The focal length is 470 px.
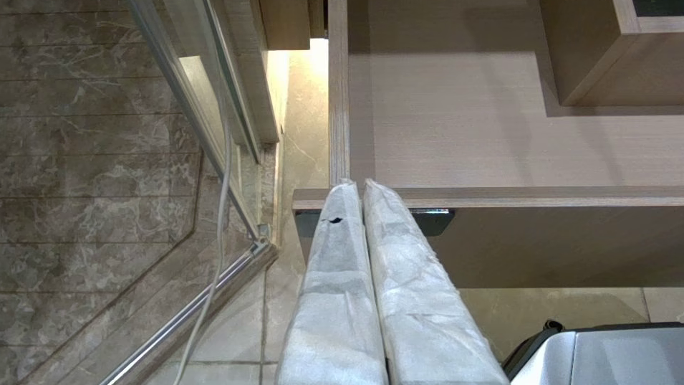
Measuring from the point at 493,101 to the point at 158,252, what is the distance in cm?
49.5

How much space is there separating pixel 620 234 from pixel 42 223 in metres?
0.73

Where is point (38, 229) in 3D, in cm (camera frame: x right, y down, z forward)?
(-45.7, 5.5, 66.9)

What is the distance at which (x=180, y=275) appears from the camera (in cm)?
64.2

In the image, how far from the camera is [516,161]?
499 mm

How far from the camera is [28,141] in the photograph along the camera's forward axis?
28.91 inches

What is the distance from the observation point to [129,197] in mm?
703

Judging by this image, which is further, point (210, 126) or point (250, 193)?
point (250, 193)

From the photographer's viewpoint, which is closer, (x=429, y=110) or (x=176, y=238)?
(x=429, y=110)

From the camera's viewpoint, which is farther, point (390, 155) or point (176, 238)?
point (176, 238)

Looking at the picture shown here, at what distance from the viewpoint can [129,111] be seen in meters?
0.77

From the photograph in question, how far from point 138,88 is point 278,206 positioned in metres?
0.33

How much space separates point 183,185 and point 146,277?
155 millimetres

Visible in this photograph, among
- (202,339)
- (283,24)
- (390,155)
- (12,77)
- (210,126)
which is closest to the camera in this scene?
(210,126)

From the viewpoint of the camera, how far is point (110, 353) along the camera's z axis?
588 mm

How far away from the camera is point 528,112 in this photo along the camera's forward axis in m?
0.52

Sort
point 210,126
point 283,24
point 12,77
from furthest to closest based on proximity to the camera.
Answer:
point 12,77
point 283,24
point 210,126

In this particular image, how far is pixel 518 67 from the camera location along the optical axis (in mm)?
547

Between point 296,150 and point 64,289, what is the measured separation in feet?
1.32

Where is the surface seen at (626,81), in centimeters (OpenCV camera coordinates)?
(28.7, -11.2, 49.5)

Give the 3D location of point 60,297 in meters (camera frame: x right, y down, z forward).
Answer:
(-0.400, 0.149, 0.627)

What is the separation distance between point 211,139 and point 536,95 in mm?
355

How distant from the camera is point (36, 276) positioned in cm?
63.8
